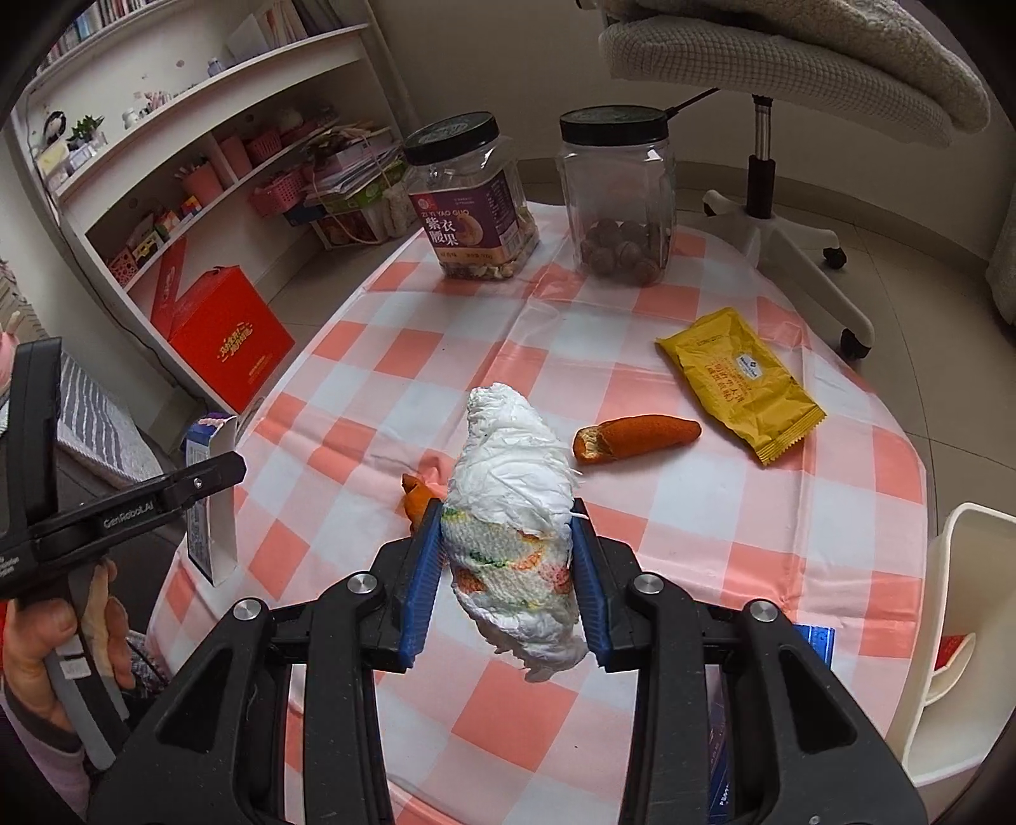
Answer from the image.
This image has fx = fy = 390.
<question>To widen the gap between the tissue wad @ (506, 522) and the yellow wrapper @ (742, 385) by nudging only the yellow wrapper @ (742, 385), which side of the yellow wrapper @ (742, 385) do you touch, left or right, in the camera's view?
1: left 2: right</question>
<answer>1</answer>
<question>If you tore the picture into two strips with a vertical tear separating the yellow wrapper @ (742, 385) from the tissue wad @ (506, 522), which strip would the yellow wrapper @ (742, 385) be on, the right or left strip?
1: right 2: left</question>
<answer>1</answer>
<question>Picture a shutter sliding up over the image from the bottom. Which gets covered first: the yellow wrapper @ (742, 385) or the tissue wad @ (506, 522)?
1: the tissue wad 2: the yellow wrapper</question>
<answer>1</answer>
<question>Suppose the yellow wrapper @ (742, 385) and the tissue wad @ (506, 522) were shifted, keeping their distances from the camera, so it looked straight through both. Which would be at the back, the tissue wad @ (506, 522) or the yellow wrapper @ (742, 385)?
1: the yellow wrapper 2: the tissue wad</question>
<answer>1</answer>
